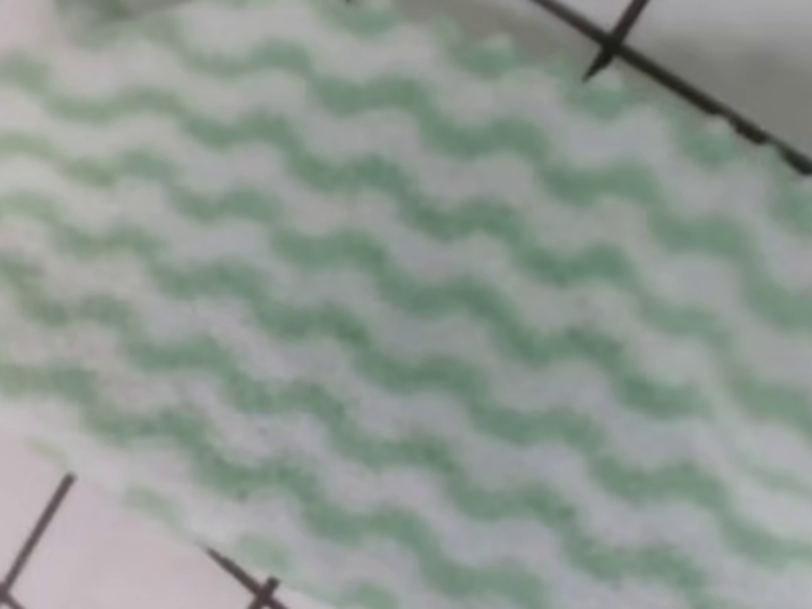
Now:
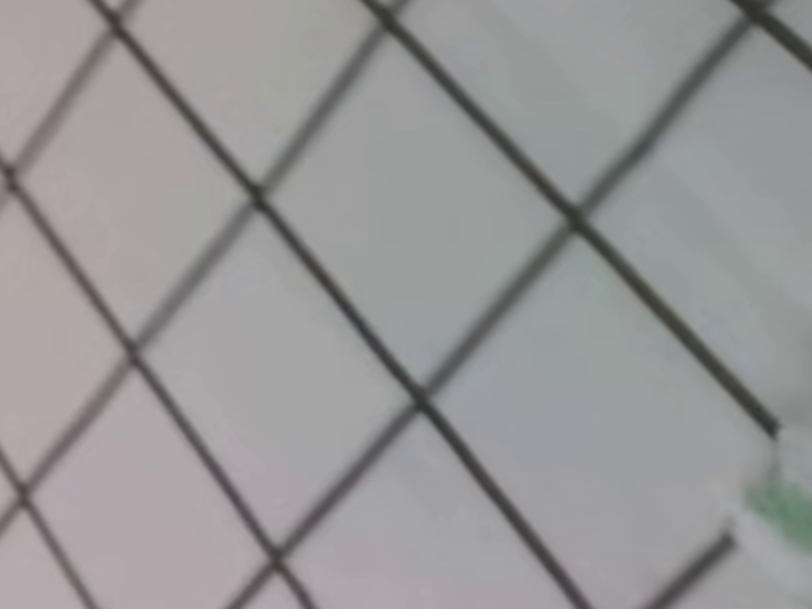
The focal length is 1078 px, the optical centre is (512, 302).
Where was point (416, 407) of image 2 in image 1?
out of view
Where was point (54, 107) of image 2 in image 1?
out of view
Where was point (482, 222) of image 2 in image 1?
out of view
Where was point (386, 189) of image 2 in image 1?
out of view
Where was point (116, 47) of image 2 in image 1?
out of view
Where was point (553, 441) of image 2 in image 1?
out of view
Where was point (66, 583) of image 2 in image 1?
out of view
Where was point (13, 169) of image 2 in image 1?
out of view
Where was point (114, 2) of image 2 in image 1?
out of view
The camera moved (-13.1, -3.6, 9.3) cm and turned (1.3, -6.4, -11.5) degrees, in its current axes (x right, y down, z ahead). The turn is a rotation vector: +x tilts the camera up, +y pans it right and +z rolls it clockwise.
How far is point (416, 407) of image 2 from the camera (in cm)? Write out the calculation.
Same point in image 1: out of view, so can't triangulate
Depth ≈ 17.5 cm
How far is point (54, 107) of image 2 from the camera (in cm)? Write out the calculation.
Same point in image 1: out of view, so can't triangulate
Depth ≈ 21.0 cm
